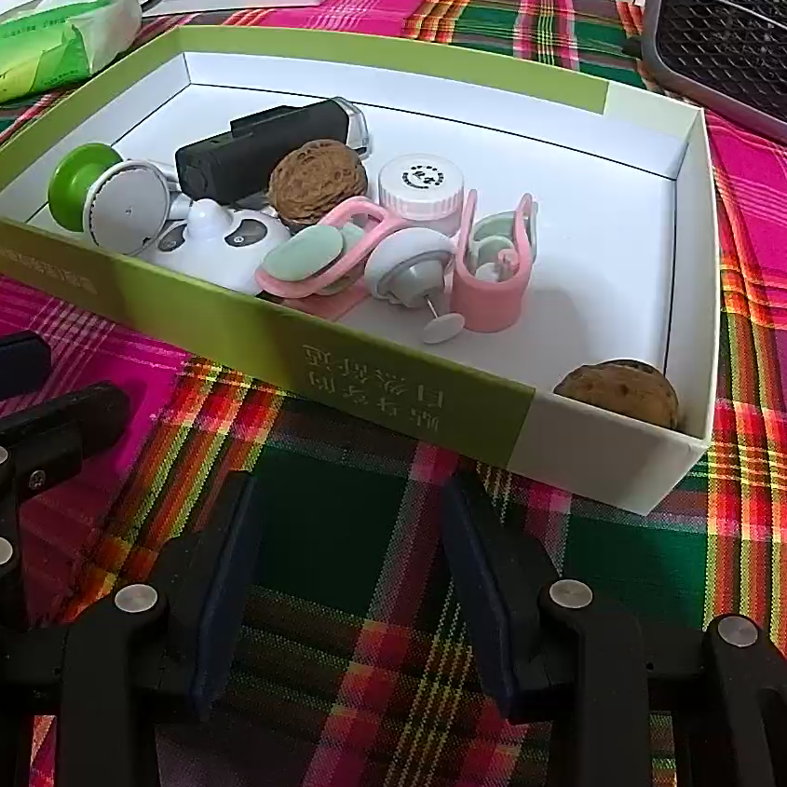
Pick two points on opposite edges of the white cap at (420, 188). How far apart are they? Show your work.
Real size ≈ 2.6 cm
Edge pixels: (378, 188), (463, 188)
Size in the image = 463 - 378 = 85 px
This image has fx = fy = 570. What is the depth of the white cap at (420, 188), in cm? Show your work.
Distance from the camera = focal length * real size / size in the image = 570 * 2.6 / 85 = 17.4 cm
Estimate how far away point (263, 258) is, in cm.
15.5
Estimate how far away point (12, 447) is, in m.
0.108
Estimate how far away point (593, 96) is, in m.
0.187
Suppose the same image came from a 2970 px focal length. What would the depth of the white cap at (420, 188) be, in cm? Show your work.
Distance from the camera = focal length * real size / size in the image = 2970 * 2.6 / 85 = 90.8 cm
